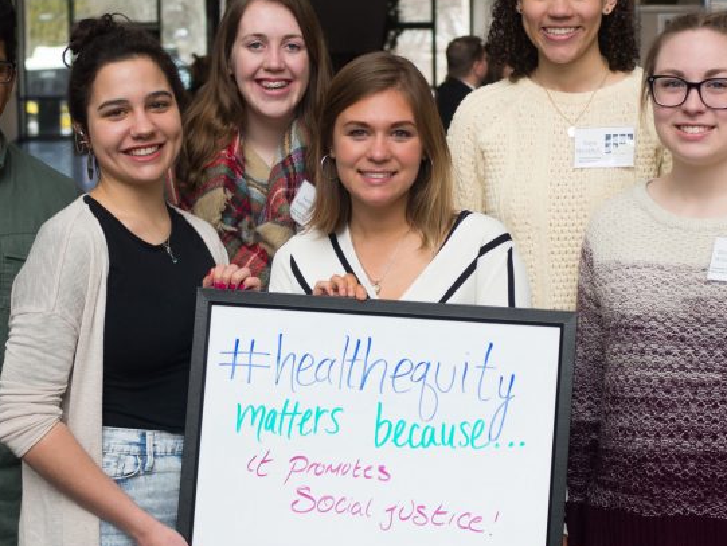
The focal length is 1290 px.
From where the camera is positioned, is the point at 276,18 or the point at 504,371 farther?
the point at 276,18

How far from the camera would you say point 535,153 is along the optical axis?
7.87ft

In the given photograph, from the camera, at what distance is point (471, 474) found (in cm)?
187

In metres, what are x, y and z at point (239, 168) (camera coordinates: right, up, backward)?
(-0.24, 0.20, -2.49)

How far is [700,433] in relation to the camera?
1.86 m

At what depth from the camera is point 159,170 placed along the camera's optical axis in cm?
202

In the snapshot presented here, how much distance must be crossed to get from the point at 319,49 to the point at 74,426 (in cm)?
97

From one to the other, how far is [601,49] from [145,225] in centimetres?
97

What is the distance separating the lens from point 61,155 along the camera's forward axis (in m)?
21.2

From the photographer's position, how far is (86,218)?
6.46 ft

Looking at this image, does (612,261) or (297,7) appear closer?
(612,261)

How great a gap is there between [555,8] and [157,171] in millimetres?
812

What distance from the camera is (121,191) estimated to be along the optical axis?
204 cm

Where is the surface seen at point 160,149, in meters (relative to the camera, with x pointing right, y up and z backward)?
(-0.32, 0.19, -2.03)

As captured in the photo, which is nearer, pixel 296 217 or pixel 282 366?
pixel 282 366

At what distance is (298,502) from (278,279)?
373mm

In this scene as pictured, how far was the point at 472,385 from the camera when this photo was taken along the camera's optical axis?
6.11 ft

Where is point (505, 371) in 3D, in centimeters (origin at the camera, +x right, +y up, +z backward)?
(21, -14, -186)

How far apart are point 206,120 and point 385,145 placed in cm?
64

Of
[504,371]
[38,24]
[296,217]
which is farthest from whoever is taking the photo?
[38,24]

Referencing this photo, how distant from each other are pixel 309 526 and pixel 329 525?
1.2 inches

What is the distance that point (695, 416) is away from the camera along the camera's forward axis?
6.11 feet

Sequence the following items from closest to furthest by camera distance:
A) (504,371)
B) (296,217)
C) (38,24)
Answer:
(504,371) < (296,217) < (38,24)
